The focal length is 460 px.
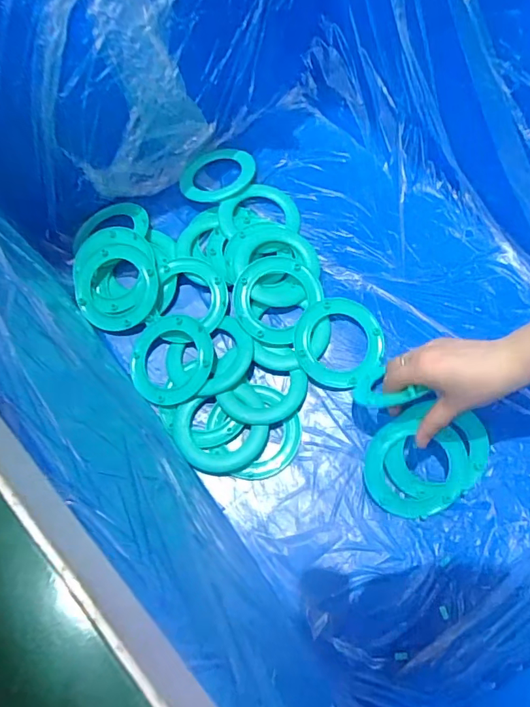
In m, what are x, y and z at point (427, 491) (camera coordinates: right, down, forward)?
(0.172, 0.146, 0.484)

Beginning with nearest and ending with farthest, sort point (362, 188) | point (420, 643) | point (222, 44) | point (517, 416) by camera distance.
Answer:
1. point (420, 643)
2. point (517, 416)
3. point (222, 44)
4. point (362, 188)

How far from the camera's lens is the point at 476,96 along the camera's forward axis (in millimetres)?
536

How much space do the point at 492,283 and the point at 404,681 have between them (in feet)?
1.47

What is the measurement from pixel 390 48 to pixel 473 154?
169 mm

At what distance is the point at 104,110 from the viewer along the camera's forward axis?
53.8 centimetres

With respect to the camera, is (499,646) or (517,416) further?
(517,416)

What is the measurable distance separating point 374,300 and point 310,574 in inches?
12.67

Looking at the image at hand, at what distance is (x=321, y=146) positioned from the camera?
0.67 m

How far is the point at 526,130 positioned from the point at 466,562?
457mm

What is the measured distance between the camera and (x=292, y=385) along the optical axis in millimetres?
533

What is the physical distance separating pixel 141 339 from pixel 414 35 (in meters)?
0.49

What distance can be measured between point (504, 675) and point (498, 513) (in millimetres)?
188

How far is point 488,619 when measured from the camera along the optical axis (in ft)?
1.34

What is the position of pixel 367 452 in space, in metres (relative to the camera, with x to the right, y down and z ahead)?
(0.112, 0.109, 0.502)

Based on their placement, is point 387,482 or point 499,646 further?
point 387,482

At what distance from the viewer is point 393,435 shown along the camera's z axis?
1.601ft

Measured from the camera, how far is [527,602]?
380 mm

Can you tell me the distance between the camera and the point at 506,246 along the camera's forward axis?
592mm

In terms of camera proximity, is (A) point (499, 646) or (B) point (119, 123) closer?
(A) point (499, 646)

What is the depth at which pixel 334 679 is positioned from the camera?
0.40 metres

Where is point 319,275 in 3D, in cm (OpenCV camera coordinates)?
(6.8, -9.6, 58.0)

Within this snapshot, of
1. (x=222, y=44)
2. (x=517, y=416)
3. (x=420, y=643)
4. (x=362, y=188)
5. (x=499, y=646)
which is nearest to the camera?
(x=499, y=646)
